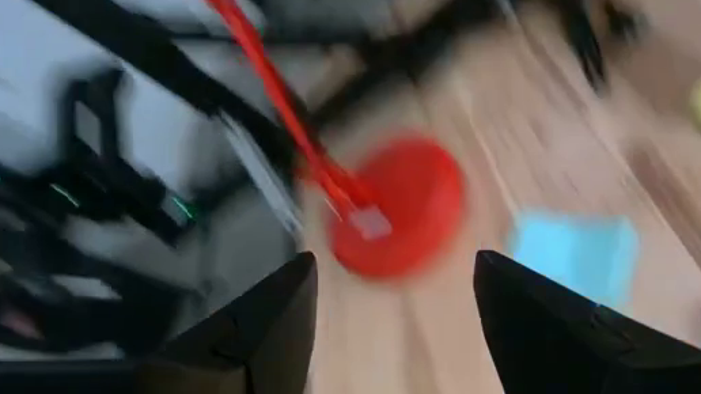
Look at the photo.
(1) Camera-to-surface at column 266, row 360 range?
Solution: 64 mm
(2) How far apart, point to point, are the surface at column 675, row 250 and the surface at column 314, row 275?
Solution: 262 mm
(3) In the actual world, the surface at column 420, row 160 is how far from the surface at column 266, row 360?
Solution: 353 mm
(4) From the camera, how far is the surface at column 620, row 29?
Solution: 349 mm
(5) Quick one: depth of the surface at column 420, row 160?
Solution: 404 mm
